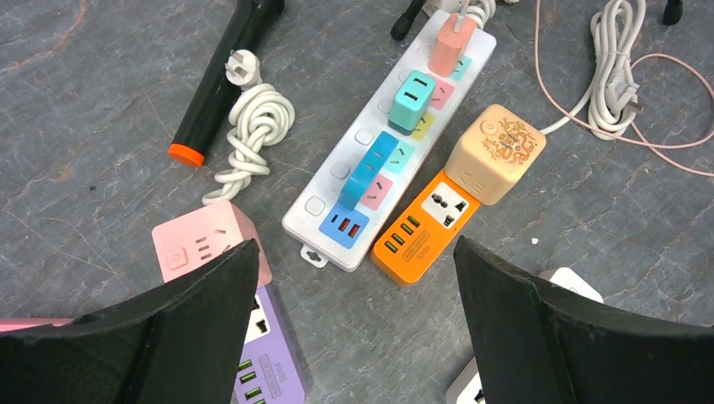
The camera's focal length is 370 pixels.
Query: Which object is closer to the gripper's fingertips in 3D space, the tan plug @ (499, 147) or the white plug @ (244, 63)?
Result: the tan plug
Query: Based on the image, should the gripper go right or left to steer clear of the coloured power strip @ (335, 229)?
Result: right
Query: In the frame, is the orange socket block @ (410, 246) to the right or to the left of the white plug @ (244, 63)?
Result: right
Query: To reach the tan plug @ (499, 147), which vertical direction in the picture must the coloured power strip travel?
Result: up
